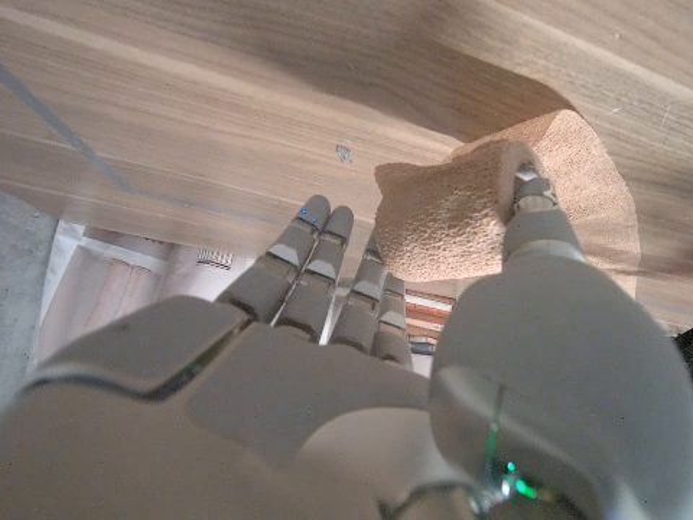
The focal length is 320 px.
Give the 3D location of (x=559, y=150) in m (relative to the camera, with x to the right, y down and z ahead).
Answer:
(0.150, -0.071, 0.209)

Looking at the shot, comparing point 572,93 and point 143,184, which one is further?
point 143,184

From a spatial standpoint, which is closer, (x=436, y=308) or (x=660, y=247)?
(x=660, y=247)

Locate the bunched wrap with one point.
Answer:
(498, 202)

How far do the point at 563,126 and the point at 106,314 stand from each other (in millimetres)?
814

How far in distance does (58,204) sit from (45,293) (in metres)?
0.19

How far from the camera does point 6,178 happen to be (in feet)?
1.70

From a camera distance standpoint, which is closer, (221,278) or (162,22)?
(162,22)

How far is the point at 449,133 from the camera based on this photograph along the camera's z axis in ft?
0.78

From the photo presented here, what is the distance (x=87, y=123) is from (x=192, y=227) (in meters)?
0.26

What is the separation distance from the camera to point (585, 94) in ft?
0.58

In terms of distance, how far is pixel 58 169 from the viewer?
0.45 m

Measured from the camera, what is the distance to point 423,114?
0.737ft

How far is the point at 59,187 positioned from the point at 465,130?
56.2 centimetres

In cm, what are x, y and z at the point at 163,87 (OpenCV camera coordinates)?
(-13.1, -11.6, 25.9)

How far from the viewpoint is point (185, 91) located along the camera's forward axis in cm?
25.8

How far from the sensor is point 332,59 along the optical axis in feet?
0.66

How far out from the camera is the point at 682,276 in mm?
394
